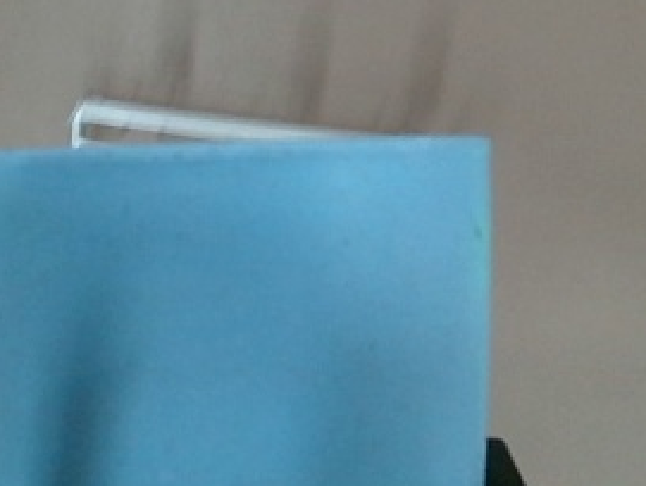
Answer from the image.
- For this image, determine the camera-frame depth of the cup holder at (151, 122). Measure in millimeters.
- Approximately 598 millimeters.
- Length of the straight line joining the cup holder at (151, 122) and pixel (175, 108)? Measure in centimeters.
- Approximately 1.8 centimeters.
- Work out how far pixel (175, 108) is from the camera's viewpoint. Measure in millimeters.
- Approximately 598 millimeters.
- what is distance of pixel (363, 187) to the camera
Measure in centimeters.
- Approximately 10.1 centimeters.
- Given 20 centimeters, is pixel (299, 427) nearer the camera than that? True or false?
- True.
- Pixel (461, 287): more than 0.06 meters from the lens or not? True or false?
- True.
